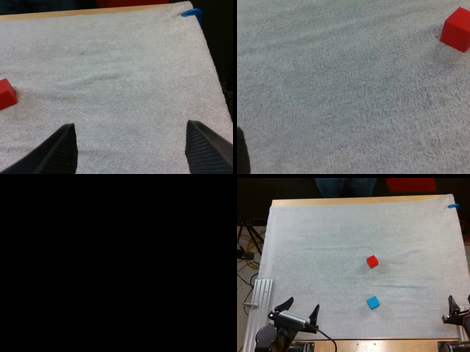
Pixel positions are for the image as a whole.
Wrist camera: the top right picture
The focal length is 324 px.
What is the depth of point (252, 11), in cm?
55.8
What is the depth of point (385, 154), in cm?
35.2
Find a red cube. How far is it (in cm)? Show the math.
Pixel: (461, 29)
Endpoints: (453, 47), (469, 10)
Apparent span = √((469 - 453)² + (47 - 10)²) = 40 px
Actual span ≈ 5.5 cm
Distance = focal length × actual span / apparent span = 324 × 5.5 / 40 = 44.5 cm
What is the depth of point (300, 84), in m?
0.43
